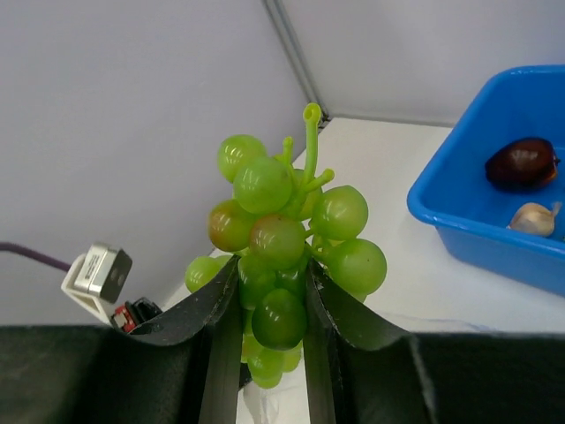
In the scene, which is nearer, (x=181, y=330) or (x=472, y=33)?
(x=181, y=330)

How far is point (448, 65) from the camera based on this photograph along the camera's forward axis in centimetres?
60.7

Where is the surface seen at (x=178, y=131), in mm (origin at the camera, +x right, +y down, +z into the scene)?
(-211, -170, 701)

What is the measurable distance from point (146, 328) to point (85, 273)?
0.767 ft

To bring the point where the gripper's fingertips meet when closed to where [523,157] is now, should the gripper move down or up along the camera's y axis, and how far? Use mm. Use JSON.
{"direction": "up", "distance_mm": 99}

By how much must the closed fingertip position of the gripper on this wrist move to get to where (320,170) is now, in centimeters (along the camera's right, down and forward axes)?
(8.6, -11.7, 61.5)

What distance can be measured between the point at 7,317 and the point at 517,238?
30.24 inches

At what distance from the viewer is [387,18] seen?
2.011ft

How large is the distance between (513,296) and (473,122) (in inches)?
9.56

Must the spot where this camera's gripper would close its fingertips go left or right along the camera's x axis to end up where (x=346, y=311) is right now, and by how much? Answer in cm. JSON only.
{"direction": "right", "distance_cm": 2.0}

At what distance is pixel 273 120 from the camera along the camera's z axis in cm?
84.5

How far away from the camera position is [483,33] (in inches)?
20.84

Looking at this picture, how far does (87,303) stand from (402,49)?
2.136ft

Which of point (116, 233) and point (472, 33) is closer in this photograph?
point (472, 33)

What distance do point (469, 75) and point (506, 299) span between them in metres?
0.387

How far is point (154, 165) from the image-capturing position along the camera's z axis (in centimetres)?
68.8

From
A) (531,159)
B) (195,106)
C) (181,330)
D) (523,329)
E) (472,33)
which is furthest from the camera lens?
(195,106)

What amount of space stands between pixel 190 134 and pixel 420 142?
46.8 centimetres

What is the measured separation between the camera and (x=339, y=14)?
0.671 meters

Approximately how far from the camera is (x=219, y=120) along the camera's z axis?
75.4 cm

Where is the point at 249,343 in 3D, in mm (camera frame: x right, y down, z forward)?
(-13, 52, 140)

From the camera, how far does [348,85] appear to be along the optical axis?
799mm

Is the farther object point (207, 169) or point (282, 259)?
point (207, 169)

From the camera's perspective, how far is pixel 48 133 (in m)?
0.561

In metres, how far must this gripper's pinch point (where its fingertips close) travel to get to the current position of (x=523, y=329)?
0.392

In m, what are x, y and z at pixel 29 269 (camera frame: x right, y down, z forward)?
(-0.439, 0.095, 0.594)

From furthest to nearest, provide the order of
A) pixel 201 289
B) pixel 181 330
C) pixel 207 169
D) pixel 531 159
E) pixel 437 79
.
1. pixel 207 169
2. pixel 437 79
3. pixel 531 159
4. pixel 201 289
5. pixel 181 330
